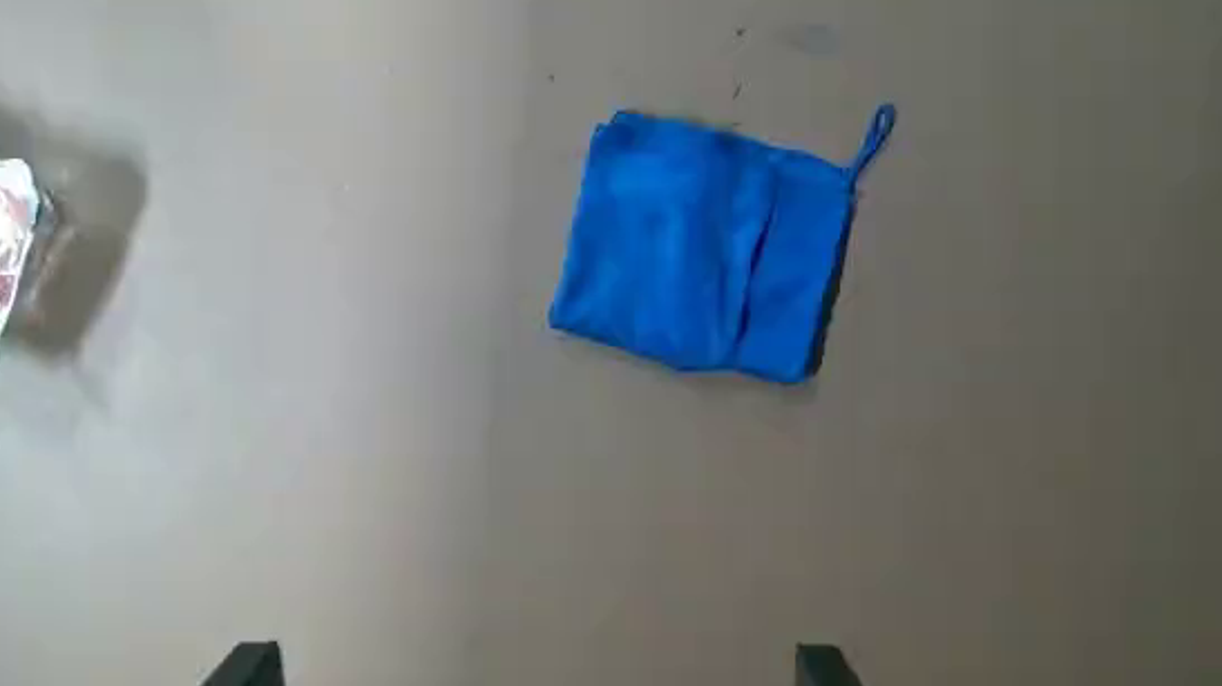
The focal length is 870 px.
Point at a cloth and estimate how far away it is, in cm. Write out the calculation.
Pixel: (707, 233)
Edge pixels: (581, 189), (844, 251)
Size in the image = sqrt((844 - 581)**2 + (251 - 189)**2) = 270 px
Real size ~ 17.1 cm
Distance from the camera = focal length * real size / size in the image = 870 * 17.1 / 270 = 55.1 cm
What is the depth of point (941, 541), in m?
0.58
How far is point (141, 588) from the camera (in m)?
0.61
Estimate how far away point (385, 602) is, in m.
0.60
